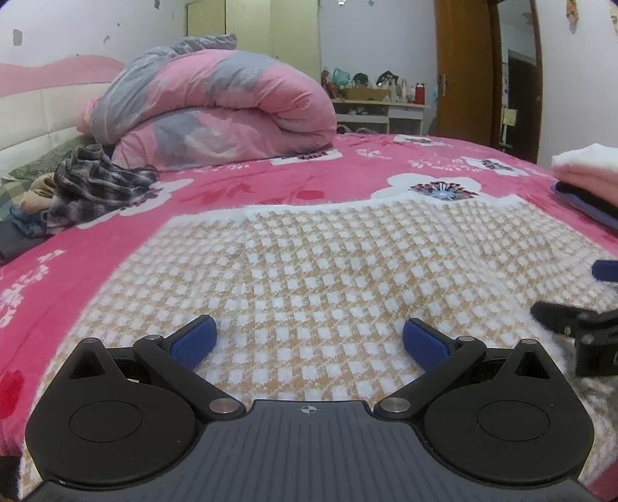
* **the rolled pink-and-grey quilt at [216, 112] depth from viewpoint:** 0.677m
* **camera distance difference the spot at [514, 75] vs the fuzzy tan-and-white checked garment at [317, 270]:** 1.899m
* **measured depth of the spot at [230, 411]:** 0.060m
